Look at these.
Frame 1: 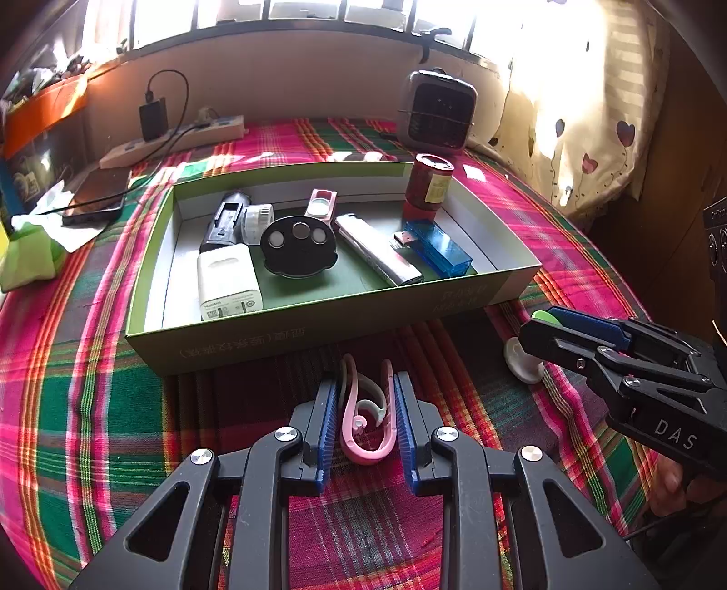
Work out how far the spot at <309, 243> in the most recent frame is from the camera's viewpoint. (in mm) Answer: about 165 millimeters
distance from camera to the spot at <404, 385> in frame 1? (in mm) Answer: about 107 millimeters
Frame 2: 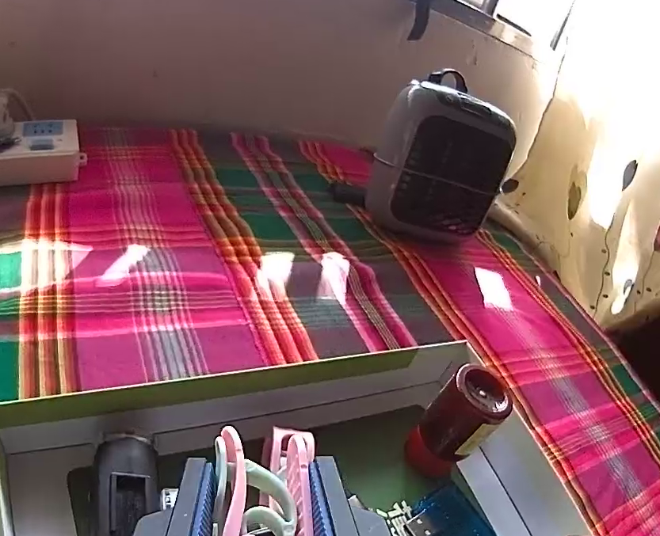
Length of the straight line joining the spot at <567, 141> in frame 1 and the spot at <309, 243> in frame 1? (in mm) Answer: about 632 millimeters
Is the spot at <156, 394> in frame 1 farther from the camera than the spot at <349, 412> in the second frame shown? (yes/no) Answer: no
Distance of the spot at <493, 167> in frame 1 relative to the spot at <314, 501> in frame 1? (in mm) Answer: about 529 millimeters
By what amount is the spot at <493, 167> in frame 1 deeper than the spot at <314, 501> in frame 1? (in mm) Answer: about 324 millimeters
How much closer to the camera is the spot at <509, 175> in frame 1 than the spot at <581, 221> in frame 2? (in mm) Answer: 185 millimeters
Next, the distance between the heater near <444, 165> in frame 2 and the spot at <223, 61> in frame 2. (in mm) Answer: about 243 millimeters
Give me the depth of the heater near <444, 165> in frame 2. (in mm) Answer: about 394 millimeters
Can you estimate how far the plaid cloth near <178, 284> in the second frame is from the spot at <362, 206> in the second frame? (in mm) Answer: about 224 millimeters
